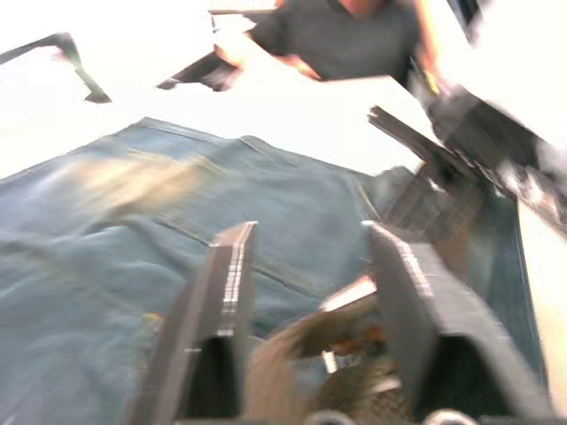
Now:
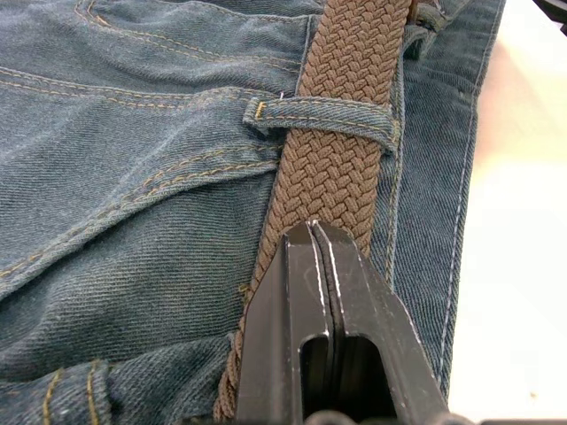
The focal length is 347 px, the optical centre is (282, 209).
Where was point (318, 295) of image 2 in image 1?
moved
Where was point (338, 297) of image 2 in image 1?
moved
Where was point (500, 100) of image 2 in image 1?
[558, 380]
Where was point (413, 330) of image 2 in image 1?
on the gripper
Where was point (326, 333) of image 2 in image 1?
moved
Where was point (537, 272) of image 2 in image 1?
out of view
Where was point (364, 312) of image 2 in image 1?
on the gripper
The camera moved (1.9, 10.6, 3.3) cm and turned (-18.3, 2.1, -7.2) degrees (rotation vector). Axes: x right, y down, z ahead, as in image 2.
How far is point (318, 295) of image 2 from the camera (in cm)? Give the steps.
In image 1: it moved, so can't triangulate
Depth ≈ 6.2 cm
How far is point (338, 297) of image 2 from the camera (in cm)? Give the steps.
In image 1: it moved, so can't triangulate
Depth ≈ 6.2 cm
